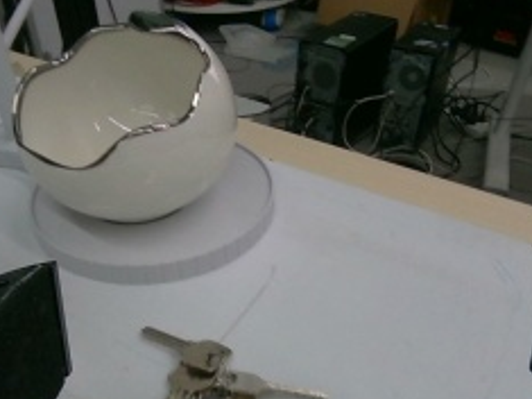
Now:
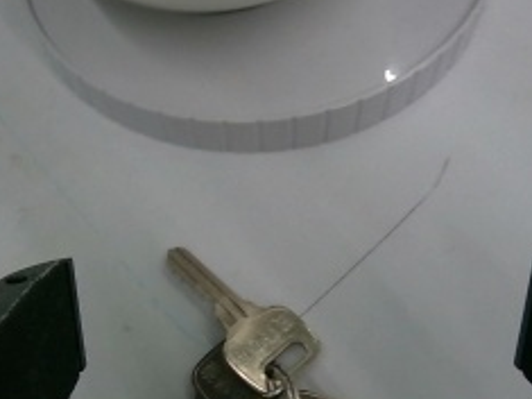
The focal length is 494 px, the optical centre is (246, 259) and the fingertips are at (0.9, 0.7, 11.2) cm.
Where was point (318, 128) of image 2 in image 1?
[207, 261]
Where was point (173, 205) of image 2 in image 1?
[138, 309]
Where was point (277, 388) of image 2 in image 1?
[214, 367]
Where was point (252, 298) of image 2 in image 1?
[191, 339]
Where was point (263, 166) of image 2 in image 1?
[183, 285]
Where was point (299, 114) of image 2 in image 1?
[197, 255]
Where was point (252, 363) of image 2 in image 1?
[198, 360]
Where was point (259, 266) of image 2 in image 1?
[191, 326]
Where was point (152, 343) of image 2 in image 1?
[142, 372]
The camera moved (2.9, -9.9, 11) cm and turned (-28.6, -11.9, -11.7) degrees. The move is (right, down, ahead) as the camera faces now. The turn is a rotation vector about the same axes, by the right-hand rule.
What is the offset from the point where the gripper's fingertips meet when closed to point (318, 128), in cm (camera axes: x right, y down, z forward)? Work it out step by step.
In image 1: (207, 261)
Lens distortion: small
With the camera's turn undone = (207, 261) rotated by (28.6, 11.9, 11.7) degrees = (342, -6)
Disparity in y = -6 - 128 = -134 px
Pixels from centre = -6 - 259 = -265 px
Depth = (focal length · move down - pixels from centre · move ahead) / disparity = (494 · (-9.9) - (-265) · 11) / (-134) = (-4890.6 - (-2915)) / (-134) = -1975.6 / (-134) = 14.7 cm
Right of the camera = (x - centre x) · depth / focal length = (318 - 246) · 14.7 / 494 = 2.1 cm
Down from the camera = (y - centre y) · depth / focal length = (128 - 259) · 14.7 / 494 = -3.9 cm
From the fingertips = (right, down, depth) - fingertips = (2.1, -3.9, 14.7) - (0.9, 0.7, 11.2) = (1.2, -4.6, 3.5) cm
Would closing now pinch that exact spot? no
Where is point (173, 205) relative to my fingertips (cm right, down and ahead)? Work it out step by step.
In image 1: (138, 309)
Lens distortion: small
With the camera's turn undone = (138, 309) rotated by (28.6, 11.9, 11.7) degrees = (257, 40)
Disparity in y = 40 - 205 = -165 px
Pixels from centre = 40 - 259 = -219 px
Depth = (focal length · move down - pixels from centre · move ahead) / disparity = (494 · (-9.9) - (-219) · 11) / (-165) = (-4890.6 - (-2409)) / (-165) = -2481.6 / (-165) = 15.0 cm
Right of the camera = (x - centre x) · depth / focal length = (173 - 246) · 15.0 / 494 = -2.2 cm
Down from the camera = (y - centre y) · depth / focal length = (205 - 259) · 15.0 / 494 = -1.6 cm
From the fingertips = (right, down, depth) - fingertips = (-2.2, -1.6, 15.0) - (0.9, 0.7, 11.2) = (-3.1, -2.3, 3.8) cm
Would closing now pinch that exact spot? no
